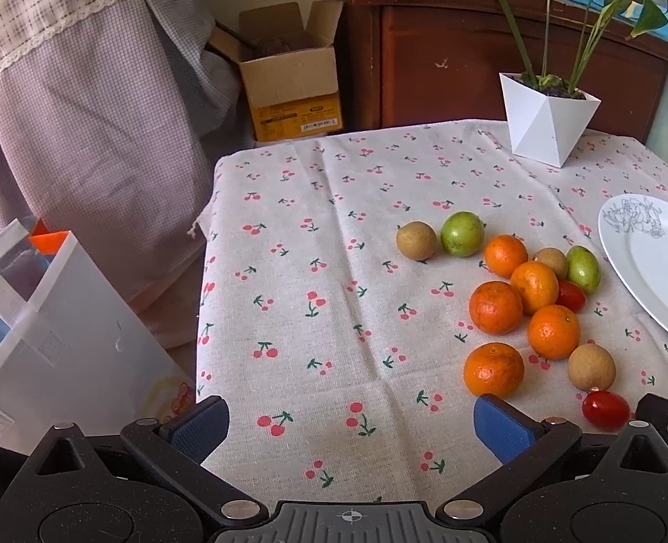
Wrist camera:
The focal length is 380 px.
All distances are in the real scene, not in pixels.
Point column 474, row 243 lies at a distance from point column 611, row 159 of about 308 mm.
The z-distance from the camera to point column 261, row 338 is 213 mm.
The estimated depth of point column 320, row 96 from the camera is 498 mm.
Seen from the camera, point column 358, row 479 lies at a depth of 154 mm.
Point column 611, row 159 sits 368 mm from the camera.
